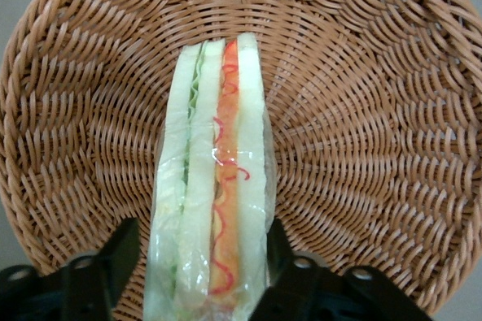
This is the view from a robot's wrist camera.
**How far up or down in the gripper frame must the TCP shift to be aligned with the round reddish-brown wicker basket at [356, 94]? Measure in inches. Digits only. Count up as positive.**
2.7

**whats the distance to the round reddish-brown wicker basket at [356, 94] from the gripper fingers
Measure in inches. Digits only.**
5.1

